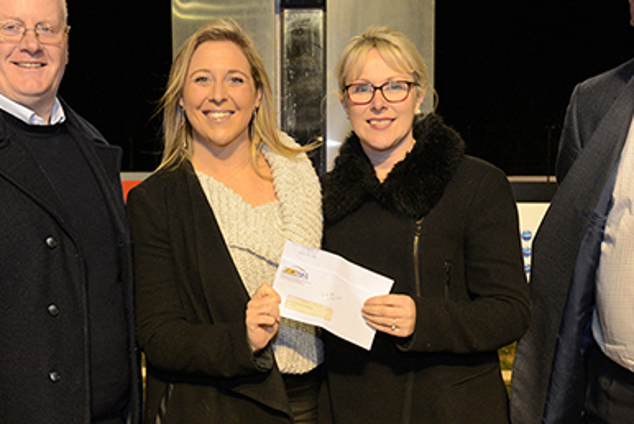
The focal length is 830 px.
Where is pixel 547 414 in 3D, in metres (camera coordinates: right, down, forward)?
(0.69, 0.61, 2.44)

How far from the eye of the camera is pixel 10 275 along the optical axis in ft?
6.51

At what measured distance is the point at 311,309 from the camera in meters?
2.10

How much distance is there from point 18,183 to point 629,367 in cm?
167

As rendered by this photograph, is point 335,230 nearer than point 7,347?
No

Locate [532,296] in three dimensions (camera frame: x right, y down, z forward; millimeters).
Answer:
(650, 255, 2454)

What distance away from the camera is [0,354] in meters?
1.97

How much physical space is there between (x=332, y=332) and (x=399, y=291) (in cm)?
22

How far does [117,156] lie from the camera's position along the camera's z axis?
7.89 feet

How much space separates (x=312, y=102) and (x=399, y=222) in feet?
13.7

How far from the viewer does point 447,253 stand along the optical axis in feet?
7.29

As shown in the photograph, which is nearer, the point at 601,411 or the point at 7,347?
the point at 7,347

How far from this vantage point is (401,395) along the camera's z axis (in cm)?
222

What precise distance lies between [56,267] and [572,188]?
1414 millimetres

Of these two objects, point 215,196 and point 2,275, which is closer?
point 2,275

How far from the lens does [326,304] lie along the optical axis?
6.91 ft

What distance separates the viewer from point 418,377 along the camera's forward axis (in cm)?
223

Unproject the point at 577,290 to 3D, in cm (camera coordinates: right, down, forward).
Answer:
(75, 23, 235)

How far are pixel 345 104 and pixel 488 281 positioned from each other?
64 cm

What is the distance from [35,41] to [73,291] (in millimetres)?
623

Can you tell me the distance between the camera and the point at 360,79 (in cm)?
229
